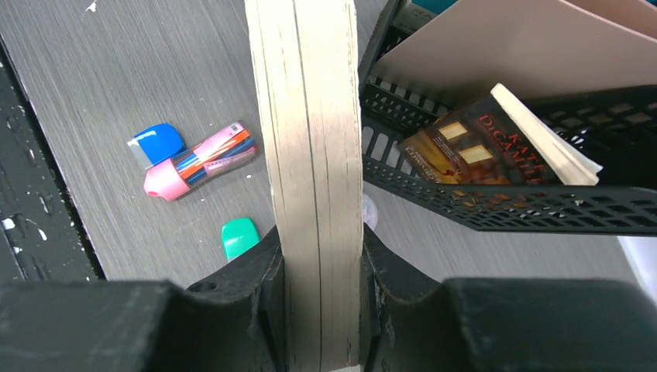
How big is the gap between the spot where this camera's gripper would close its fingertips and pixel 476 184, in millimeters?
233

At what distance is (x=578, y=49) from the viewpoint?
0.227 meters

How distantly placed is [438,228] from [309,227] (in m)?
0.415

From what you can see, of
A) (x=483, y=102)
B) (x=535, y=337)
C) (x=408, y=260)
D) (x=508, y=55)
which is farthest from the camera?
(x=408, y=260)

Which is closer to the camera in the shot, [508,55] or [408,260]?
[508,55]

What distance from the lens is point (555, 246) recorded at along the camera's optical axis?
1.724 ft

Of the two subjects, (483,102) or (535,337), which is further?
(483,102)

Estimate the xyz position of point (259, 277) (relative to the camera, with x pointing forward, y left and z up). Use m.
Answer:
(0.082, 0.017, -0.022)

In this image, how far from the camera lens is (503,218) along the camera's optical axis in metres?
0.387

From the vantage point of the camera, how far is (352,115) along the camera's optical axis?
0.093 metres

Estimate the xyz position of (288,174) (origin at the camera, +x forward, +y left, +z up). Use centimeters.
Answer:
(9.5, 1.2, 0.3)

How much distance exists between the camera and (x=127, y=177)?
39.2cm

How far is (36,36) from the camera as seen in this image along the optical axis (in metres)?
0.386

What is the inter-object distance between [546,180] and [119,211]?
0.452m

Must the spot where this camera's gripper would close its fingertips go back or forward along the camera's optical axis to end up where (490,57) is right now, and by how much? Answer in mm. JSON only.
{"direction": "forward", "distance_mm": 139}

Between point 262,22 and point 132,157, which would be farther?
point 132,157

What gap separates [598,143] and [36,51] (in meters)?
0.622

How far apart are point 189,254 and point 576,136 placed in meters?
0.443

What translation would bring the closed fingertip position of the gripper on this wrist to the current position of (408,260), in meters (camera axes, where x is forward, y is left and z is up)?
(0.315, -0.112, -0.084)

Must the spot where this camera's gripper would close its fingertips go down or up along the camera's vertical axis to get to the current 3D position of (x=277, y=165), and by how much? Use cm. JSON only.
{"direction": "up", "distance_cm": 2.3}

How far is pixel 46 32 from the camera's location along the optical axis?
0.389 metres

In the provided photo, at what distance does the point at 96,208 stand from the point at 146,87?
0.155m

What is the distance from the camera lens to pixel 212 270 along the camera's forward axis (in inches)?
15.87

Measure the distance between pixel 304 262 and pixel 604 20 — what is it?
22.4 centimetres

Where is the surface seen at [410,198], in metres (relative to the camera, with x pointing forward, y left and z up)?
(0.462, -0.110, -0.016)

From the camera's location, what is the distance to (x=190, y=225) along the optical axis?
0.402m

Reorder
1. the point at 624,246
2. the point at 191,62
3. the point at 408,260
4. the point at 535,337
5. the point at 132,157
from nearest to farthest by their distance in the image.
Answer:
1. the point at 535,337
2. the point at 132,157
3. the point at 191,62
4. the point at 408,260
5. the point at 624,246
